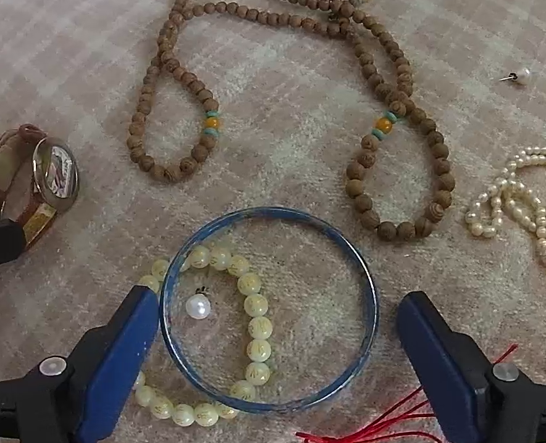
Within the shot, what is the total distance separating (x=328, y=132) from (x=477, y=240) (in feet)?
0.232

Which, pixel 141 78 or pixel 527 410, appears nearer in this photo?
pixel 527 410

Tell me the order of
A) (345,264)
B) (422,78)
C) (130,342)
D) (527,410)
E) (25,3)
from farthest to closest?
(25,3) → (422,78) → (345,264) → (130,342) → (527,410)

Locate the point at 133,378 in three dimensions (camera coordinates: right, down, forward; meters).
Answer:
(-0.037, 0.043, 0.092)

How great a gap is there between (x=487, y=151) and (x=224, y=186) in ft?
0.349

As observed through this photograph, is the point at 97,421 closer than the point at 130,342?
Yes

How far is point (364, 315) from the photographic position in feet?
0.389

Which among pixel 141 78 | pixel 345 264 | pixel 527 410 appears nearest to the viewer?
pixel 527 410

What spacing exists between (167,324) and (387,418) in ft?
0.260

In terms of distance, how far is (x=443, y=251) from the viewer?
12.2 centimetres

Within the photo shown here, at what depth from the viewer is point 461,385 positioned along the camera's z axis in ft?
0.233

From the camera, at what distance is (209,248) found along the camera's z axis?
13.5 cm

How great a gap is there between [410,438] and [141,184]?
0.138 meters

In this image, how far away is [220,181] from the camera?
0.475 feet

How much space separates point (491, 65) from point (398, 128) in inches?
2.68

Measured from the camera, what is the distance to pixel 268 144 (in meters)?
0.148

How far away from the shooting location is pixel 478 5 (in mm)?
167

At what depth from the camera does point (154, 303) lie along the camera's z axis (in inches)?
4.48

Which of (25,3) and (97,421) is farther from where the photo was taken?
(25,3)

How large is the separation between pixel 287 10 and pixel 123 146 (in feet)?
0.364

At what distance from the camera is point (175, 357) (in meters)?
0.119

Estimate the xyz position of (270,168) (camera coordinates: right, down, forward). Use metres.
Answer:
(-0.001, -0.020, 0.144)

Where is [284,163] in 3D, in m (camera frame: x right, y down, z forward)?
(0.004, -0.022, 0.144)
